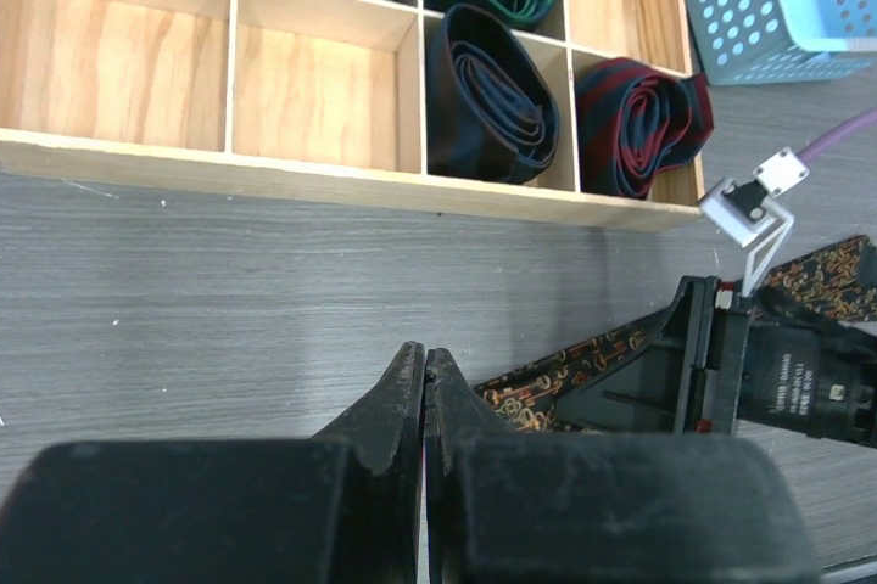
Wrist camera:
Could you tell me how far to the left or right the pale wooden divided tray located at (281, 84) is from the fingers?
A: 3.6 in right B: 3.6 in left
B

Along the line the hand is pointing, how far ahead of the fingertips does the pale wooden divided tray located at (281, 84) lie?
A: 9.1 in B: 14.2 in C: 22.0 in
A

